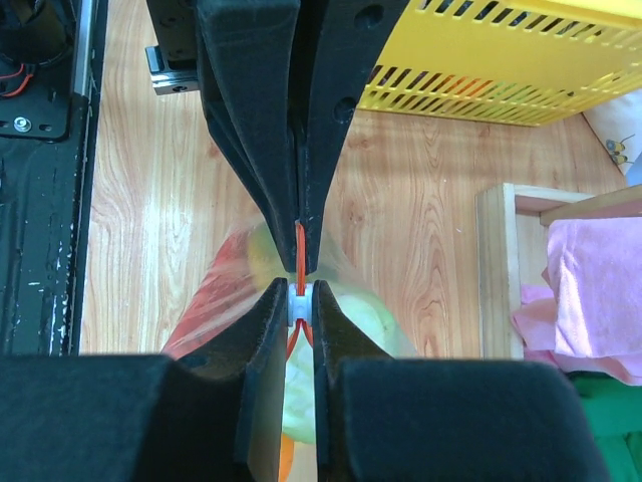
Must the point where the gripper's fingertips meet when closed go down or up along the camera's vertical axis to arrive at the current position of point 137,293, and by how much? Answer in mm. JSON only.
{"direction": "down", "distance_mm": 34}

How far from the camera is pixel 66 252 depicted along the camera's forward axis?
0.36 m

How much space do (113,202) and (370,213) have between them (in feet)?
0.89

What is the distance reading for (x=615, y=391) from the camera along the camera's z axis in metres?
0.41

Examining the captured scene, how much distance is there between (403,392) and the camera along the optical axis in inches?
1.24

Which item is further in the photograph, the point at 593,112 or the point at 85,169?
the point at 593,112

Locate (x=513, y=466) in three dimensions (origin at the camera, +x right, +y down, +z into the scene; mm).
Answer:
(14, 16, 28)

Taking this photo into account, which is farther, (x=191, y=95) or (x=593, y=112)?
(x=593, y=112)

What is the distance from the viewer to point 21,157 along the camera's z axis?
1.202 ft

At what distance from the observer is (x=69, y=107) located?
0.38 meters

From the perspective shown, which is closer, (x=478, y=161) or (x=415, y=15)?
(x=415, y=15)

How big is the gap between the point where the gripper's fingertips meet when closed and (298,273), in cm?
0.8

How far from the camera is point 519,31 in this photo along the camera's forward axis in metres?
0.31

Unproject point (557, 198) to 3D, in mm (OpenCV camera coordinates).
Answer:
(285, -48, 462)

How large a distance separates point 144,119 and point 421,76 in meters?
0.29

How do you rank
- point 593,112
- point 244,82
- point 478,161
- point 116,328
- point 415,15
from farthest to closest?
point 593,112 → point 478,161 → point 116,328 → point 415,15 → point 244,82

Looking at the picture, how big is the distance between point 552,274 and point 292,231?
214mm

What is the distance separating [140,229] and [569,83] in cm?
46.1

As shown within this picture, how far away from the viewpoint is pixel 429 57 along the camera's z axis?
0.35 meters

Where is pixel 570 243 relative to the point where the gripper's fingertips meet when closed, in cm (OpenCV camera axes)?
(18.3, -1.6, 12.2)

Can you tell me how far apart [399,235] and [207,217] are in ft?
0.71

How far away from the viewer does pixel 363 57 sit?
0.349 ft

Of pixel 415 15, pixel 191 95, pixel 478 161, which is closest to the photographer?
pixel 415 15

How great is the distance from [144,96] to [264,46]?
1.224 feet

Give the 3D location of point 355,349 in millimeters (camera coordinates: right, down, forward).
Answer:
(8, 23, 82)

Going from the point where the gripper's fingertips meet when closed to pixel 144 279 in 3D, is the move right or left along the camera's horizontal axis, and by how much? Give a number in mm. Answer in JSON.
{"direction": "left", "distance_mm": 162}

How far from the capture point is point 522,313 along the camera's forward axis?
1.237ft
